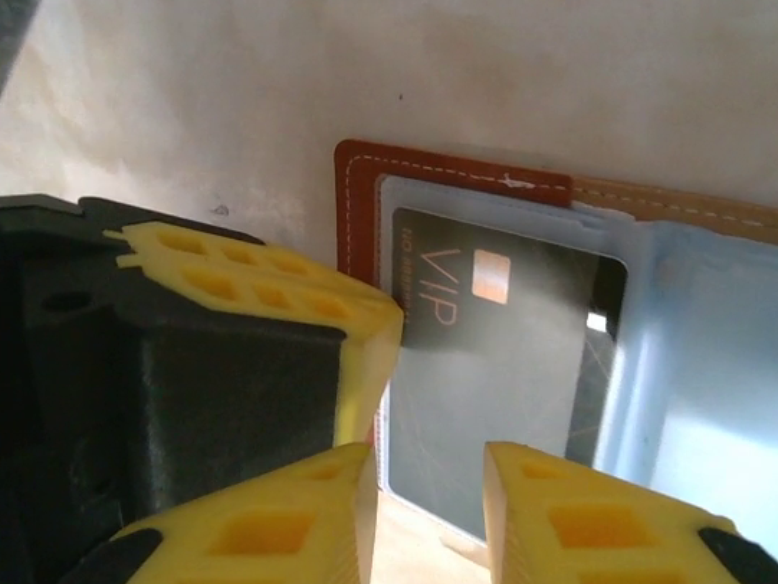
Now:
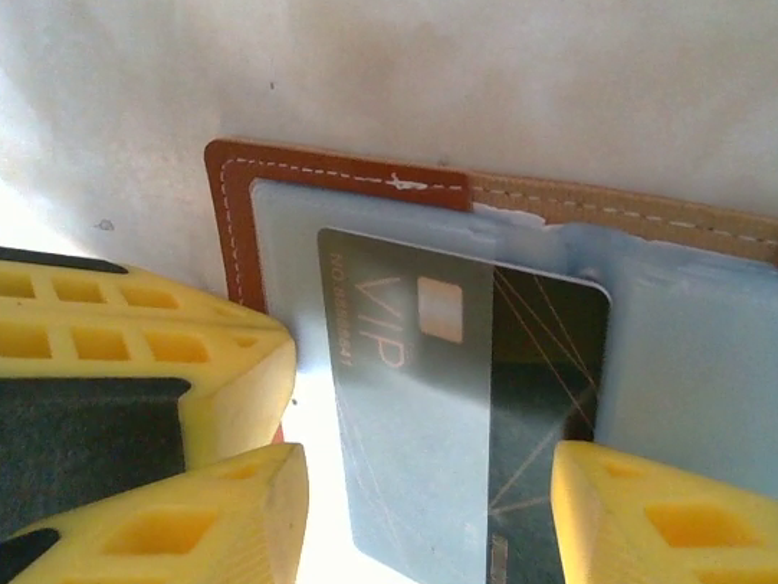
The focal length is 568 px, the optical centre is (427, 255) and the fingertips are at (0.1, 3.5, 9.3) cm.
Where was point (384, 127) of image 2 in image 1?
[499, 136]
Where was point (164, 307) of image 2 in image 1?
[300, 273]
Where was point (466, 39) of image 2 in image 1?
[578, 69]
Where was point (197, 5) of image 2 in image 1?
[341, 28]
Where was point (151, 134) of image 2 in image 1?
[280, 133]
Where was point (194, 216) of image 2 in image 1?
[310, 204]
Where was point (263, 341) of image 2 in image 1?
[382, 308]
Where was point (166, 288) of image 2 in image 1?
[296, 259]
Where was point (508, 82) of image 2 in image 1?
[611, 105]
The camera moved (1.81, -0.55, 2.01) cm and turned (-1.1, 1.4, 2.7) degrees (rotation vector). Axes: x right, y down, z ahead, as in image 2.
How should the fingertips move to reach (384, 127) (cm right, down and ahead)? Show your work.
Match in image 1: (499, 136)
Lens distortion: small
With the camera's turn undone = (499, 136) rotated by (1.1, -1.4, -2.7) degrees = (479, 122)
Shift in x = 479 - 384 = 95 px
Pixels from centre = 479 - 427 = 52 px
Depth = (focal length · move right - pixels from centre · move ahead) / shift = (568 · 1.81 - 52 · 2.01) / 95 = (1028.08 - 104.52) / 95 = 923.56 / 95 = 9.7 cm
Right of the camera = (x - centre x) · depth / focal length = (384 - 427) · 9.7 / 568 = -0.7 cm
Down from the camera = (y - centre y) · depth / focal length = (127 - 255) · 9.7 / 568 = -2.2 cm
Offset = (right, down, depth) - fingertips = (-0.7, -2.2, 9.7) - (0.1, 3.5, 9.3) = (-0.8, -5.7, 0.4) cm
Between the fingers? no
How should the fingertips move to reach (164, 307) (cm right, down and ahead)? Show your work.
Match in image 1: (300, 273)
Lens distortion: small
With the camera's turn undone = (300, 273) rotated by (1.1, -1.4, -2.7) degrees = (286, 268)
Shift in x = 286 - 164 = 122 px
Pixels from centre = 286 - 427 = -141 px
Depth = (focal length · move right - pixels from centre · move ahead) / shift = (568 · 1.81 - (-141) · 2.01) / 122 = (1028.08 - (-283.41)) / 122 = 1311.49 / 122 = 10.7 cm
Right of the camera = (x - centre x) · depth / focal length = (164 - 427) · 10.7 / 568 = -5.0 cm
Down from the camera = (y - centre y) · depth / focal length = (307 - 255) · 10.7 / 568 = 1.0 cm
Offset = (right, down, depth) - fingertips = (-5.0, 1.0, 10.7) - (0.1, 3.5, 9.3) = (-5.1, -2.5, 1.4) cm
Between the fingers? no
